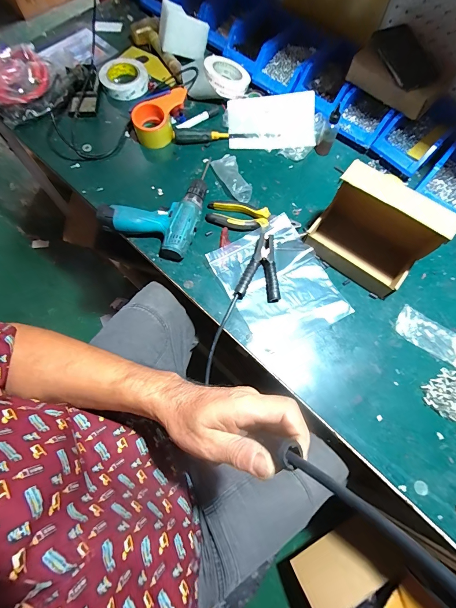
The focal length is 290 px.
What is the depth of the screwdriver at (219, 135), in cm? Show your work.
Edge pixels: (174, 133), (257, 136)
Real size parallel to the image plane ≈ 20.0 cm
Size in the image = sqrt((257 - 174)^2 + (136 - 133)^2) = 83 px
Distance = focal length * real size / size in the image = 290 * 20.0 / 83 = 69.9 cm
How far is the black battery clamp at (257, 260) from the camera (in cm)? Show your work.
Edge pixels: (269, 234), (269, 303)
Real size parallel to the image plane ≈ 13.7 cm
Size in the image = 303 - 234 = 69 px
Distance = focal length * real size / size in the image = 290 * 13.7 / 69 = 57.6 cm
